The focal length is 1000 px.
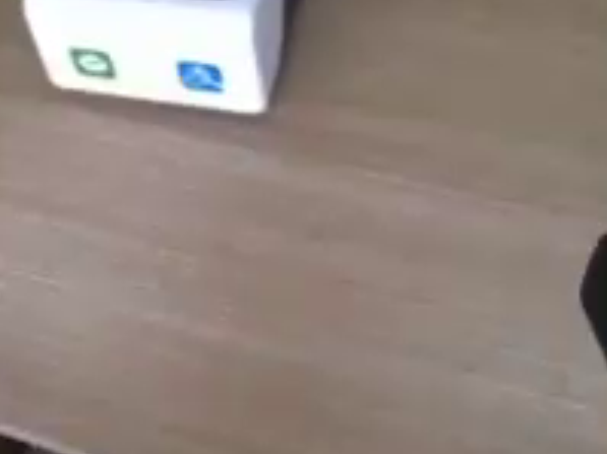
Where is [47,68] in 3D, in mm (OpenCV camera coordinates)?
(-109, -68, 422)

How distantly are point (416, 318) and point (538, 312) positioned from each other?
4.1cm

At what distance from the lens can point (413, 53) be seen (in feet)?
1.37

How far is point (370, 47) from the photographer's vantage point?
1.379ft

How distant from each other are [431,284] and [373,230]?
0.03 meters

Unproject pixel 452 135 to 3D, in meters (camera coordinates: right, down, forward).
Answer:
(0.054, -0.034, 0.400)

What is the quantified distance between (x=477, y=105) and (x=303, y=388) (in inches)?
5.16

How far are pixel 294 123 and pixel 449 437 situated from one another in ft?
0.45

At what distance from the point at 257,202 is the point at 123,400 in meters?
0.09

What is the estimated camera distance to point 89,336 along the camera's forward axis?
365mm

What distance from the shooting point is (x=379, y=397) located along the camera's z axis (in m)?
0.35

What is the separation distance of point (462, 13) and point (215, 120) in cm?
10.6

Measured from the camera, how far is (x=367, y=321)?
0.37m

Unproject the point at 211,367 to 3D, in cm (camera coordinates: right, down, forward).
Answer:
(-3.3, 5.0, 35.9)

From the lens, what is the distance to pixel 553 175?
392 mm

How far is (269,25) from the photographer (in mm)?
392

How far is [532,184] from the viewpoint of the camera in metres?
0.39

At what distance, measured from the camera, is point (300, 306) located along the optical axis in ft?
1.21
